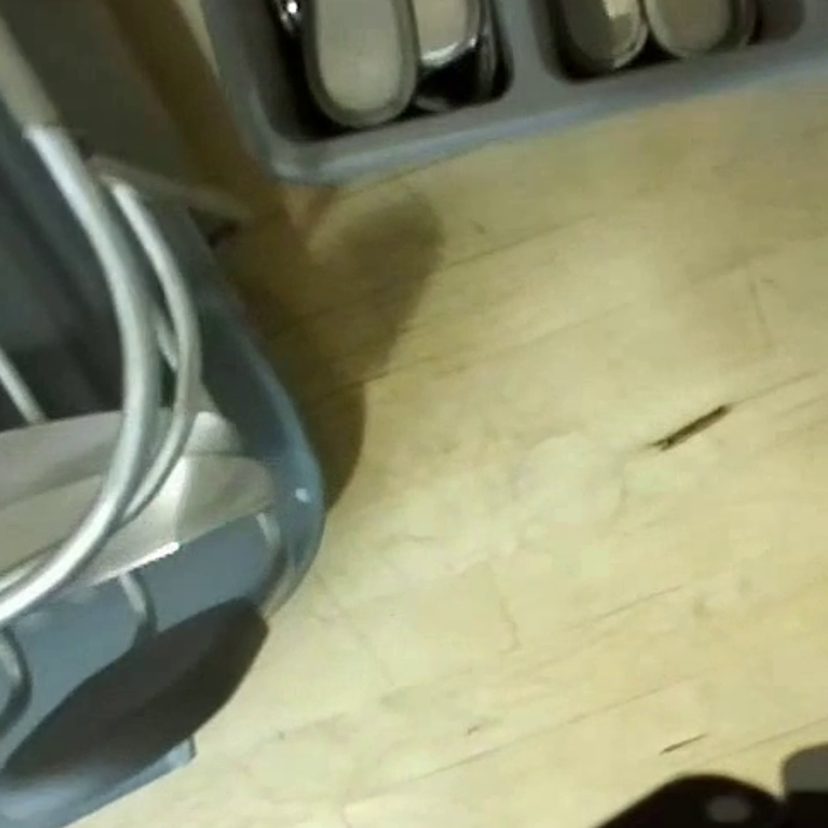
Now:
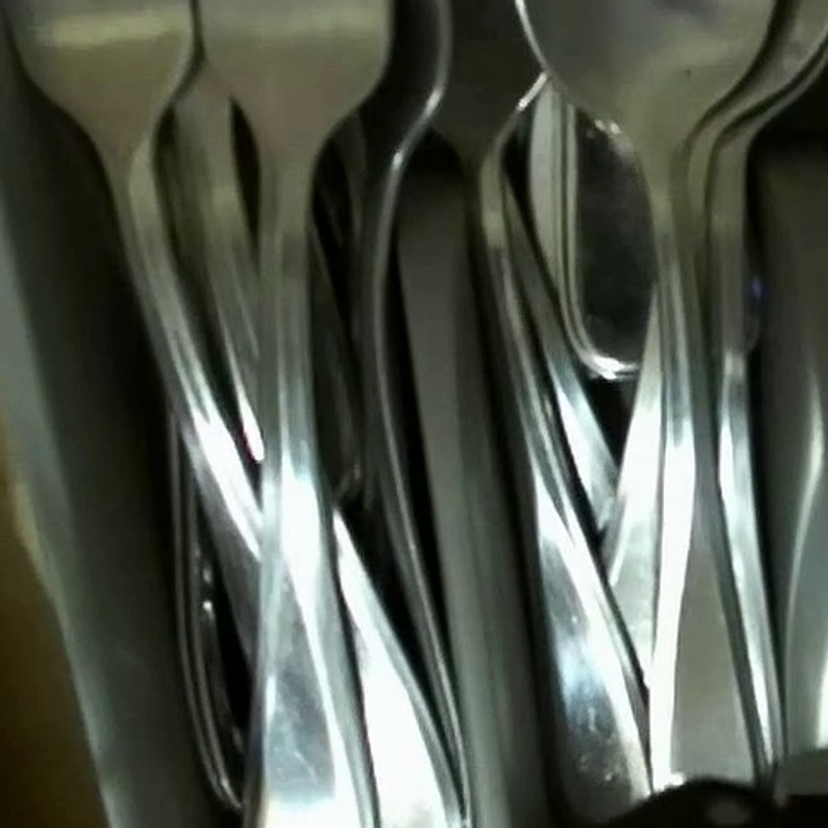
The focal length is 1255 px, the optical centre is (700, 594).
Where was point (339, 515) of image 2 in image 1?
out of view
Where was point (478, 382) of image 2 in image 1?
out of view
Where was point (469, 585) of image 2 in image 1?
out of view
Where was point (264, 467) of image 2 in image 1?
out of view
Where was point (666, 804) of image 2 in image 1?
on the gripper
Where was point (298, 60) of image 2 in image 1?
out of view
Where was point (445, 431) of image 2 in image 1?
out of view
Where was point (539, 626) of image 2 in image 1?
out of view
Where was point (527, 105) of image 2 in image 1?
out of view
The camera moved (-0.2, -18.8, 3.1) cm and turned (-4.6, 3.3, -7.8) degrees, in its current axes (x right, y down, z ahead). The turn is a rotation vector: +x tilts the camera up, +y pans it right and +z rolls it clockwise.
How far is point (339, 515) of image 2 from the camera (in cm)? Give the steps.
Match in image 1: out of view, so can't triangulate
Depth ≈ 19.7 cm
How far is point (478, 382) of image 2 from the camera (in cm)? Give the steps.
Match in image 1: out of view, so can't triangulate
Depth ≈ 20.1 cm
